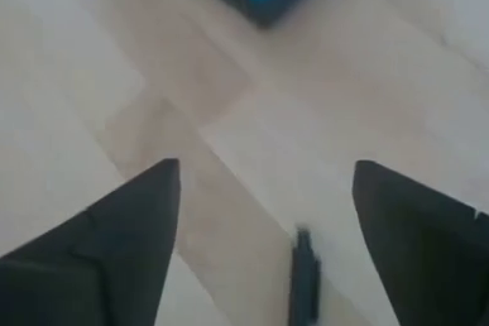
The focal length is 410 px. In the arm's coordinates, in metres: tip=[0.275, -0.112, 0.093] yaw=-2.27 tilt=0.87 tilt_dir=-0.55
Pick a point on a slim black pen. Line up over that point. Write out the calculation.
Slim black pen: at (303, 279)
Spot straight below the gripper: (293, 252)
Error right in the picture ~ 0.005 m
Error up in the picture ~ -0.013 m
Picture right, in the arm's axes = (cos(yaw), sin(yaw)) = (cos(-2.27), sin(-2.27)) = (-0.644, -0.765)
Picture up, in the arm's axes = (-sin(yaw), cos(yaw)) = (0.765, -0.644)
Move = error right * picture right + error up * picture up = 0.005 * (-0.644, -0.765) + (-0.013) * (0.765, -0.644) = (-0.013, 0.005) m
New position = tip + move = (0.275, -0.112) + (-0.013, 0.005) = (0.262, -0.107) m
Length of the move = sqrt((-0.013)**2 + 0.005**2) = 0.014 m
Lined up before the move (within 0.02 m)? 0.014 < 0.02, so yes
